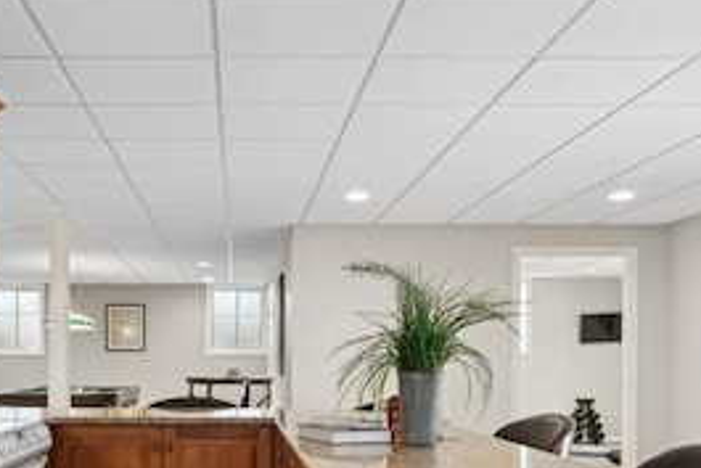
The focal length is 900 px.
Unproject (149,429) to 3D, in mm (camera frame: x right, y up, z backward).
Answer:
(-855, -829, -3674)

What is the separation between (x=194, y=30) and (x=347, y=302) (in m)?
4.53

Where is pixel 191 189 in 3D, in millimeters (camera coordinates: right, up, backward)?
(-1050, 287, -5860)

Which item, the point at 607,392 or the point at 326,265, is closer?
the point at 326,265

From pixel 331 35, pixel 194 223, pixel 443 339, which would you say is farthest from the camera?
pixel 194 223

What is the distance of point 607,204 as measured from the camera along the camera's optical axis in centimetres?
680

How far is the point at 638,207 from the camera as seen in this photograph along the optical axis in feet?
22.8

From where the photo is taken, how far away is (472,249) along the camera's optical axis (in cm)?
764

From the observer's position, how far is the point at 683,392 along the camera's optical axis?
756 centimetres

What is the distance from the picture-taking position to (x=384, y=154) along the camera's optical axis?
5003 millimetres

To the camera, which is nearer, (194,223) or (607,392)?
(194,223)

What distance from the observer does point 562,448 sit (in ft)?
9.35

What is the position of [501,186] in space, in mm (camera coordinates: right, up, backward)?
(933, 282, -5981)

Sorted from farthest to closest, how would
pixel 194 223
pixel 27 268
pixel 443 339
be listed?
pixel 27 268 → pixel 194 223 → pixel 443 339

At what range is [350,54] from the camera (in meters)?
3.38

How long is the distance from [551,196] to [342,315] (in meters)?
1.95

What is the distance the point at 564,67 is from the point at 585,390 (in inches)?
347

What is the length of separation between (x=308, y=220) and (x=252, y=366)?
6401 mm

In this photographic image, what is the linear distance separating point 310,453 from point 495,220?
5.29 metres

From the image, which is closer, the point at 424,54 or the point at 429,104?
the point at 424,54

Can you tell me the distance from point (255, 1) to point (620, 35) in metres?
1.29

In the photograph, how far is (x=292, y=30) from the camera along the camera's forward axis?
313 centimetres

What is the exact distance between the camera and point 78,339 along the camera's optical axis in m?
12.8
